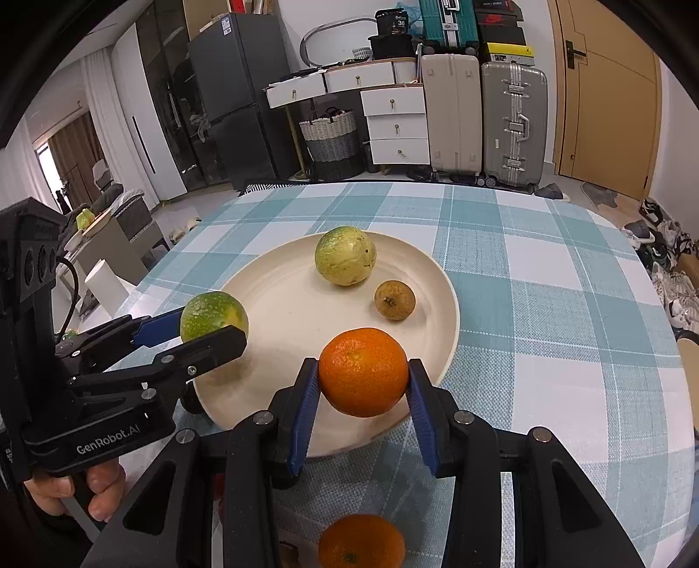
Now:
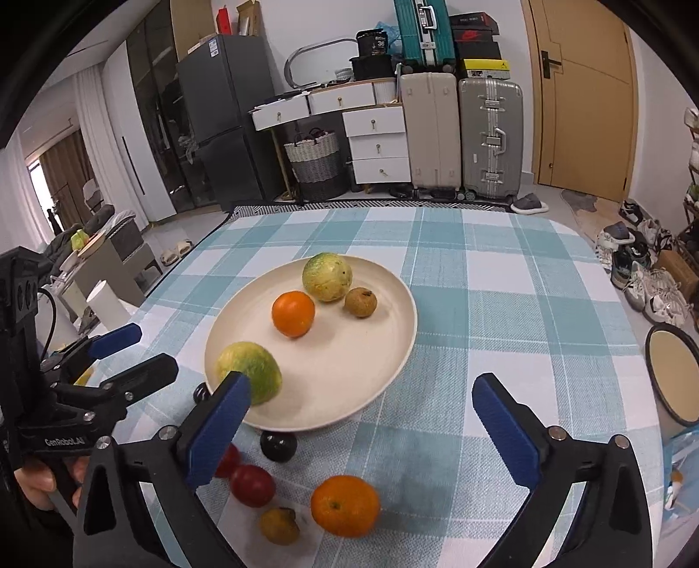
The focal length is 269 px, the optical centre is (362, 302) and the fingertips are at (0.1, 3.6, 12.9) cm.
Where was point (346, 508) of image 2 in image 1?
[363, 561]
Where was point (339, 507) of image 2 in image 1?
[354, 561]
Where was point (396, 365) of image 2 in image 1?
[437, 372]
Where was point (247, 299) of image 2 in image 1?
[250, 279]
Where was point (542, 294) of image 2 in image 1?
[589, 291]
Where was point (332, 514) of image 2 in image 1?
[346, 566]
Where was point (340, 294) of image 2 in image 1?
[361, 277]
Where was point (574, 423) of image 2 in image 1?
[623, 444]
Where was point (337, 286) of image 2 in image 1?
[358, 267]
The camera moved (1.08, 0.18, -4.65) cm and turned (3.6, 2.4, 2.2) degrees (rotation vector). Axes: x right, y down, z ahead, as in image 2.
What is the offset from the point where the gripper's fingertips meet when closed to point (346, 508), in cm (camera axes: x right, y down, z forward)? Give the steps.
In image 1: (363, 561)
Lens distortion: too large to triangulate
Depth ≈ 11.2 cm
Right of the camera ≈ -0.9 cm
Down from the camera ≈ 11.0 cm
From the fingertips = (right, down, depth) − fingertips = (-0.9, 11.0, 11.2) − (0.1, 3.6, 12.9) = (-1.0, 7.4, -1.7) cm
Between the fingers? no
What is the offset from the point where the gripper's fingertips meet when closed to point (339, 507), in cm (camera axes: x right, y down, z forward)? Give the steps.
In image 1: (354, 561)
Lens distortion: too large to triangulate
Depth ≈ 11.2 cm
Right of the camera ≈ -1.2 cm
Down from the camera ≈ 11.0 cm
From the fingertips = (right, down, depth) − fingertips = (-1.2, 11.0, 11.2) − (0.1, 3.6, 12.9) = (-1.3, 7.4, -1.7) cm
Between the fingers? no
